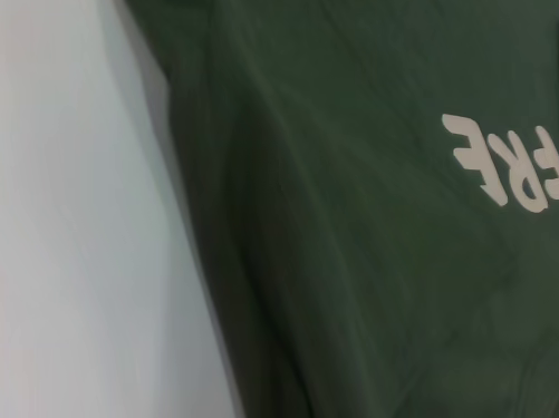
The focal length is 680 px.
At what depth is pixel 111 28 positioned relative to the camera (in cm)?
24.7

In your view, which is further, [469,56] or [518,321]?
[469,56]

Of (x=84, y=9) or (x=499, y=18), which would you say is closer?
(x=84, y=9)

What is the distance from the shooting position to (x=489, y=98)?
394 mm

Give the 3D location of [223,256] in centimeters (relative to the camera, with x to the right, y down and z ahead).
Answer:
(-1.9, 1.7, 23.6)

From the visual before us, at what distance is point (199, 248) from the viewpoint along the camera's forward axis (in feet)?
0.768

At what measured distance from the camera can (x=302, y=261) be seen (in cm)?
23.0

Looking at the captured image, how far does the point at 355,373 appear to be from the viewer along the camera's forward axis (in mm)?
222

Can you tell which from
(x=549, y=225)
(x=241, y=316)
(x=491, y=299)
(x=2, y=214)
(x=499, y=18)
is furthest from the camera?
(x=499, y=18)

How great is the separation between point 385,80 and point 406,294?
0.373 feet

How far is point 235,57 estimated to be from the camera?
258mm

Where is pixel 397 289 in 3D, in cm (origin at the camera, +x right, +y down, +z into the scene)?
(4.8, 3.2, 27.6)

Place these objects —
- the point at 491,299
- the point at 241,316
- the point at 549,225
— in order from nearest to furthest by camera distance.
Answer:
the point at 241,316
the point at 491,299
the point at 549,225

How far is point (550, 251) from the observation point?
1.207ft

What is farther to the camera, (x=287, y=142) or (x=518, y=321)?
(x=518, y=321)

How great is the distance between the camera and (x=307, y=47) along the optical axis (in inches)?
12.03

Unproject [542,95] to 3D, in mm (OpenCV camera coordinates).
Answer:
(168, -73, 437)

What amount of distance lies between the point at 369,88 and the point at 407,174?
4.6 centimetres

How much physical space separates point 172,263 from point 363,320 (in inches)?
3.01

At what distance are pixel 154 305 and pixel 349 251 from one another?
8.4 cm

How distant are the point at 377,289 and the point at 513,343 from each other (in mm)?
88

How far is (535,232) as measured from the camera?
366 mm

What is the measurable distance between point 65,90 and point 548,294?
25.5 centimetres
